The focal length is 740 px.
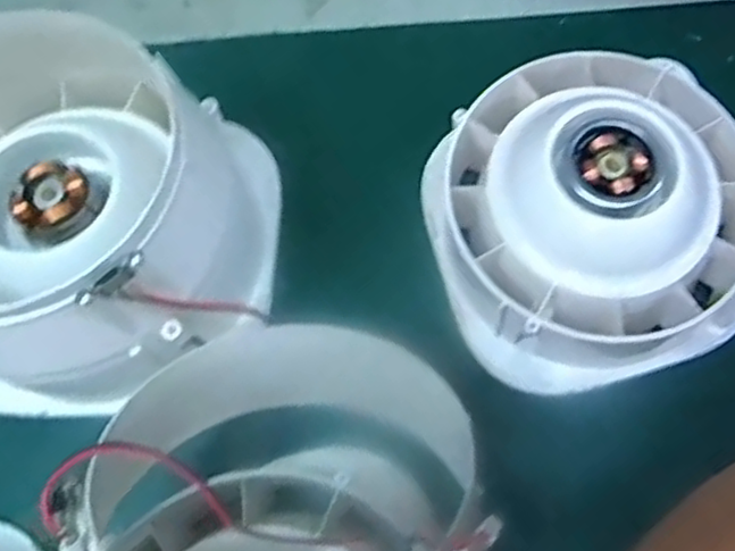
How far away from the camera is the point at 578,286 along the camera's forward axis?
275 mm

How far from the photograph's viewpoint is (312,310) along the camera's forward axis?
1.205 feet

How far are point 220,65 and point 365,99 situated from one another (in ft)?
0.239

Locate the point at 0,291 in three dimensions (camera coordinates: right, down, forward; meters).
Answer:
(-0.130, 0.004, 0.291)

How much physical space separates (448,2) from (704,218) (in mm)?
183

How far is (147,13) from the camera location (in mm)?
394

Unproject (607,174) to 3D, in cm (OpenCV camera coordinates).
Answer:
(9.1, -3.9, 27.1)

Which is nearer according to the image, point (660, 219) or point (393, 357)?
point (660, 219)

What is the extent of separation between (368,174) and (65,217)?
0.149 m

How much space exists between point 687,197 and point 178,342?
0.677 feet

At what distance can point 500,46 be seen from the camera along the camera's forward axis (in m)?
0.377

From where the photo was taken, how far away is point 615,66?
30.8cm

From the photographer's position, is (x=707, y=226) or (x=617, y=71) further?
(x=617, y=71)

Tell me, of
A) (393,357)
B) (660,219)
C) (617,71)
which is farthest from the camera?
(393,357)

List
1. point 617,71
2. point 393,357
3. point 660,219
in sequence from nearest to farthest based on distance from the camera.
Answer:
point 660,219 < point 617,71 < point 393,357

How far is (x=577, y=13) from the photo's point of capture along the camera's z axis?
1.213 feet

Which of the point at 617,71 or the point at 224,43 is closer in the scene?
the point at 617,71

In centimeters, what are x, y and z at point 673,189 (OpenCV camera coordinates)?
(11.7, -3.3, 27.0)

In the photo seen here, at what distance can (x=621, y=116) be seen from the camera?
27.6 centimetres

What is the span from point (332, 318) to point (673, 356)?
6.30 inches

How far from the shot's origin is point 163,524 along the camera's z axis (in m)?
0.272

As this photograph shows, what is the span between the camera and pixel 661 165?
271mm
